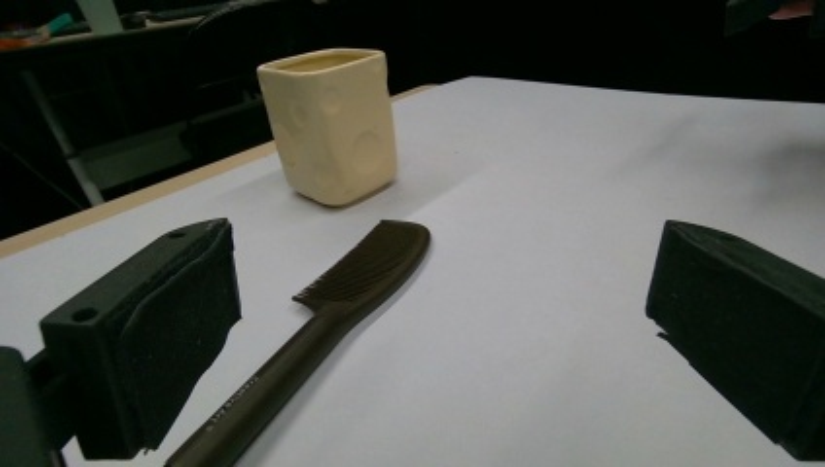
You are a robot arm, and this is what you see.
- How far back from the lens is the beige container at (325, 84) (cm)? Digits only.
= 29.3
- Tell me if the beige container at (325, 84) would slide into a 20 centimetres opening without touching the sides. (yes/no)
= yes
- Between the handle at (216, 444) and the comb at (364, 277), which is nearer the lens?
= handle
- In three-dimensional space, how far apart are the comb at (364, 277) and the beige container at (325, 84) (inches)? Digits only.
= 5.5
